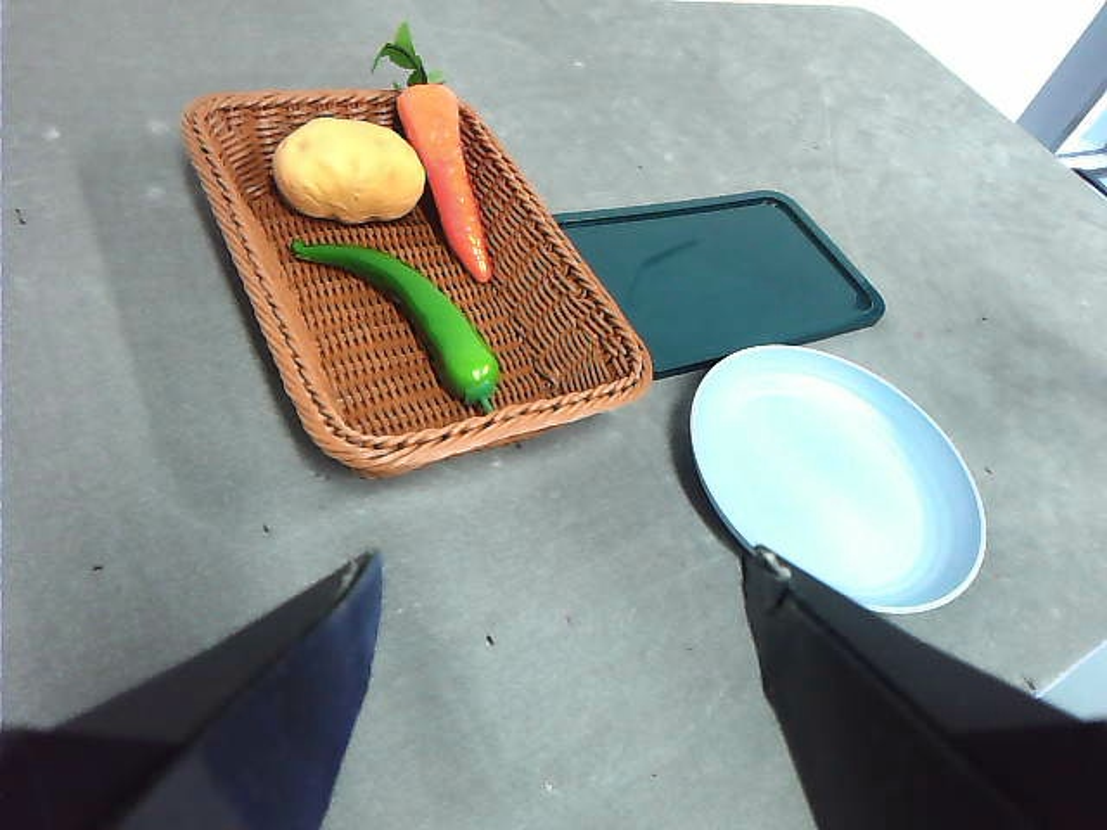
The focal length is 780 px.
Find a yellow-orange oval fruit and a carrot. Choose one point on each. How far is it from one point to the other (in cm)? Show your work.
Yellow-orange oval fruit: pixel (348, 170), depth ≈ 47.8 cm
Carrot: pixel (445, 156), depth ≈ 51.3 cm
Offset in the image plane ≈ 5.7 cm
Depth offset = 51.3 - 47.8 = 3.5 cm
Straight-line distance = √(offset in the image plane² + depth offset²) = √(5.7² + 3.5²) = 6.7 cm
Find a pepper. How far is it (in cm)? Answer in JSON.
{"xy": [454, 341], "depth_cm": 44.0}
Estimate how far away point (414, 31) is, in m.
0.72
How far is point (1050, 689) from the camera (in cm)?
46.2
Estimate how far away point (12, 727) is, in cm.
30.4
